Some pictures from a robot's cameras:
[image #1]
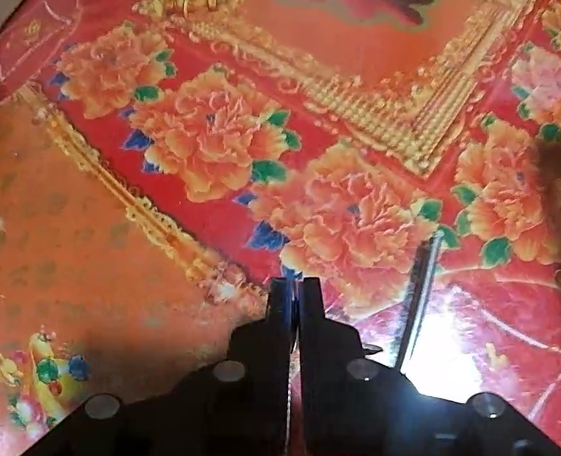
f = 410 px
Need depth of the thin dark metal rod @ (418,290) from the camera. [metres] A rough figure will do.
0.19 metres

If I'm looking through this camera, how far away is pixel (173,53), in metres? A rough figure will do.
0.27 metres

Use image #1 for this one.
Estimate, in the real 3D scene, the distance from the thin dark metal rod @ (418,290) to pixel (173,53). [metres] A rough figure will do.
0.23 metres

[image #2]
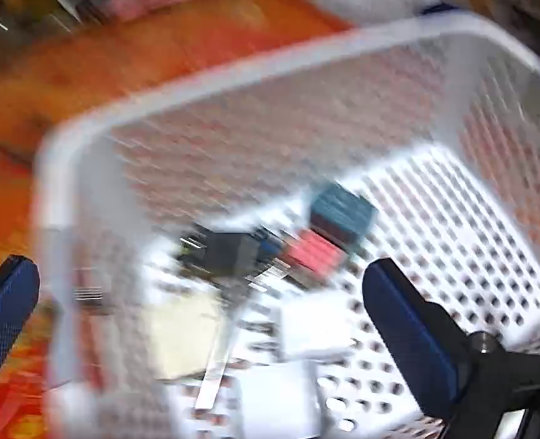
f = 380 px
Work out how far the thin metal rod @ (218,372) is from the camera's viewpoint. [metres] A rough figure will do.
0.23 metres

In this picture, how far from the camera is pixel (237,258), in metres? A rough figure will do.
0.26 metres

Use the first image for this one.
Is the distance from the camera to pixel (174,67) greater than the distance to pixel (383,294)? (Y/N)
Y

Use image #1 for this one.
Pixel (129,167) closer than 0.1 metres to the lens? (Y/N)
N

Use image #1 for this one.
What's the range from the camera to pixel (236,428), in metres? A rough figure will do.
0.07 metres

